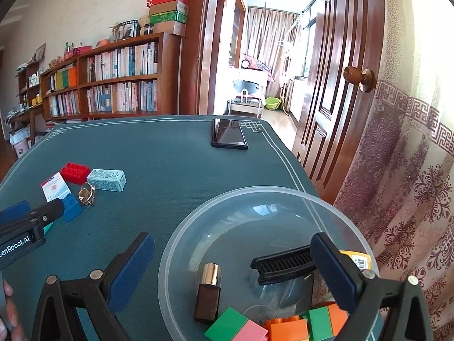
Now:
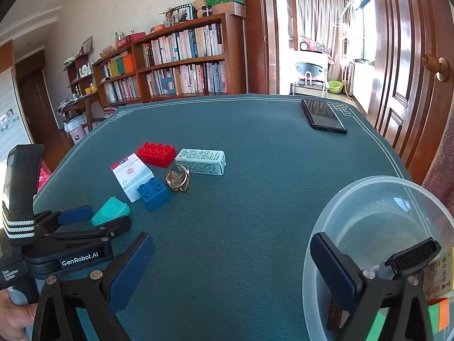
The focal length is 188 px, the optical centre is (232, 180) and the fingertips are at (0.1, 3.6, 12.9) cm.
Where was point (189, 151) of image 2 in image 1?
[97, 171]
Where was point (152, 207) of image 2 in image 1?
[68, 218]
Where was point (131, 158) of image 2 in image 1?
[56, 176]
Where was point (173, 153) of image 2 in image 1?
[87, 172]
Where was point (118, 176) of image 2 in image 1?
[45, 192]
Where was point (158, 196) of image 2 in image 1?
[71, 209]
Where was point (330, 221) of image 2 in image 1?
[189, 230]
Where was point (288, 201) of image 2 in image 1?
[170, 213]
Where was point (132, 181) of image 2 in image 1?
[55, 196]
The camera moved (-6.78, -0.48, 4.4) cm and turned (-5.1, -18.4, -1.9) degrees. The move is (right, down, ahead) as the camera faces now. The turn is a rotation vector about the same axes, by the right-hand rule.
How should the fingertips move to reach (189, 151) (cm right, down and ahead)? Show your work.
Match in image 1: (97, 171)
Lens distortion: too large to triangulate
Depth by eye ≈ 25.4 cm
Right of the camera ≈ -6.0 cm
Down from the camera ≈ -4.0 cm
From the fingertips = (right, down, depth) − fingertips = (-6.0, -4.0, 25.4) − (0.1, 3.6, 12.9) = (-6.1, -7.6, 12.5) cm
Between the fingers? no
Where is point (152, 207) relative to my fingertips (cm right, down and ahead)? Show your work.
Match in image 1: (68, 218)
Lens distortion: too large to triangulate
Depth by eye ≈ 20.9 cm
Right of the camera ≈ -9.5 cm
Down from the camera ≈ 3.2 cm
From the fingertips = (right, down, depth) − fingertips = (-9.5, 3.2, 20.9) − (0.1, 3.6, 12.9) = (-9.6, -0.4, 8.0) cm
Between the fingers? no
